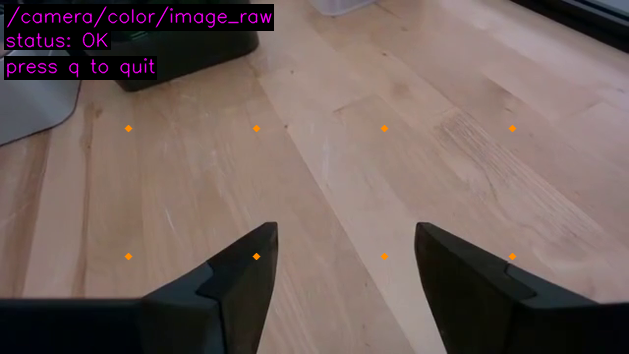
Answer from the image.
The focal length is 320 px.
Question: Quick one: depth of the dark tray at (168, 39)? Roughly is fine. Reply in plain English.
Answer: The estimated depth of the dark tray at (168, 39) from the camera is 34 centimeters.

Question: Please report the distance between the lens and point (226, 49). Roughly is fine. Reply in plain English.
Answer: In camera coordinates, point (226, 49) has a depth of 37 centimeters.

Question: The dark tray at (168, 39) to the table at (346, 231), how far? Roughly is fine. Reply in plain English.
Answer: The direct distance between the dark tray at (168, 39) and the table at (346, 231) works out to 29 centimeters.

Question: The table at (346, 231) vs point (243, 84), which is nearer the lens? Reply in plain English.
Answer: Comparing how far the table at (346, 231) and point (243, 84) are from the camera, the nearer is the table at (346, 231).

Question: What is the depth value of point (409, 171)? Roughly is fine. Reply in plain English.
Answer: Looking through the camera, point (409, 171) is about 24 centimeters away.

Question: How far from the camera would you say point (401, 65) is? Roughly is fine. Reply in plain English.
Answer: In camera coordinates, point (401, 65) has a depth of 32 centimeters.

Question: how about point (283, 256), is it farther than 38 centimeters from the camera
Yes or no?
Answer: no

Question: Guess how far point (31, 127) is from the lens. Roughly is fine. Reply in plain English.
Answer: The camera is separated from point (31, 127) by 35 centimeters.

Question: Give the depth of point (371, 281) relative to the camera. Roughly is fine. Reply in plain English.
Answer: The depth of point (371, 281) is 20 centimeters.

